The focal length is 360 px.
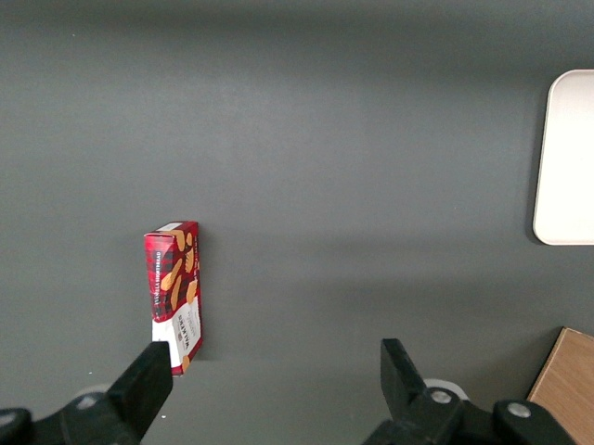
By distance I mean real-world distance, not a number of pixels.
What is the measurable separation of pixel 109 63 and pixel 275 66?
0.232 m

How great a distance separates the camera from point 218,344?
57.1 centimetres

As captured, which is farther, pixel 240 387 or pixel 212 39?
pixel 240 387

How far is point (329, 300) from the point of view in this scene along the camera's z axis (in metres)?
0.562

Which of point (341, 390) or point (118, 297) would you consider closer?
point (118, 297)

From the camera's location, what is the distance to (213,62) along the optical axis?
50.4 cm

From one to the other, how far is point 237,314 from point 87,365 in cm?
25.4

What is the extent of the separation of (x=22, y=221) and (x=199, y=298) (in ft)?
0.931

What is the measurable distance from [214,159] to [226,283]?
0.616ft

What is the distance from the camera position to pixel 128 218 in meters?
0.535

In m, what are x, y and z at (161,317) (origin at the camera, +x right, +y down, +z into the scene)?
(-0.176, 0.115, 0.458)

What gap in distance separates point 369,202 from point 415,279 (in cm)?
14.1

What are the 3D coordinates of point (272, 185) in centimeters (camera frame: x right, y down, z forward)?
(-4.0, -6.1, 53.3)

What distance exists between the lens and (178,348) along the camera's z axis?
0.511 metres

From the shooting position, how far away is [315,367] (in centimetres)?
58.0

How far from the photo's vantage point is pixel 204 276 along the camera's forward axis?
1.816ft

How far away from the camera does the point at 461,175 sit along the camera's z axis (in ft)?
1.755

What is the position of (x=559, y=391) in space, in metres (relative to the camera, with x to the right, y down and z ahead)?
(0.389, 0.247, 0.537)

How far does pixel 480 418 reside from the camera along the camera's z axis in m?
0.097

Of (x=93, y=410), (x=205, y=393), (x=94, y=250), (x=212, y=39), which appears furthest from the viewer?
(x=205, y=393)

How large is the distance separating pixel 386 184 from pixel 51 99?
0.497 m

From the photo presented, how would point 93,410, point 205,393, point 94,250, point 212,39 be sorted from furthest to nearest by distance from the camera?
point 205,393
point 94,250
point 212,39
point 93,410

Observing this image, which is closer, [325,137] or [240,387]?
[325,137]
